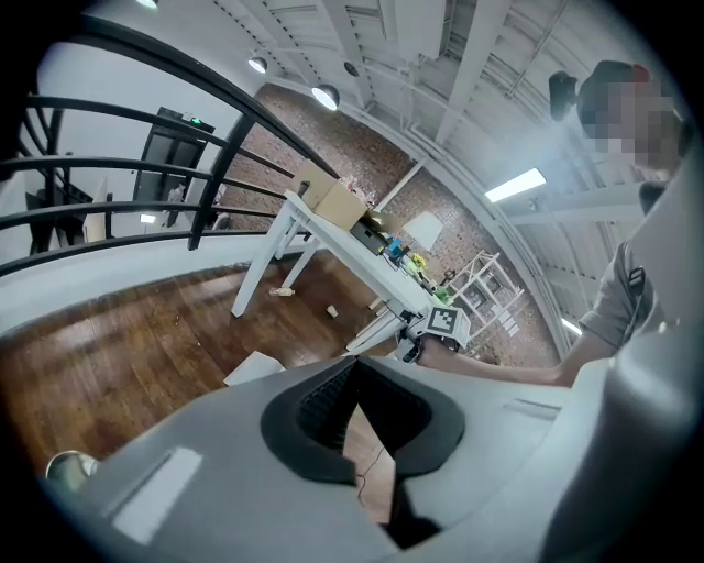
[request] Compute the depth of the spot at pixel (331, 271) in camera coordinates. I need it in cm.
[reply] About 222.0 cm.
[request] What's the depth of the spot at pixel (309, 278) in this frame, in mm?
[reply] About 1708 mm.
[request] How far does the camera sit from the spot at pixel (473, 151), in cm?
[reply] About 207.8 cm.
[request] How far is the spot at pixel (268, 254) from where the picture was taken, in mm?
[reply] About 691 mm.
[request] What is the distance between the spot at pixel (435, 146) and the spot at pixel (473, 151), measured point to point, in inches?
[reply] About 27.2 in.
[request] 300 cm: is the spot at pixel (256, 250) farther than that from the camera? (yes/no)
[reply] No.
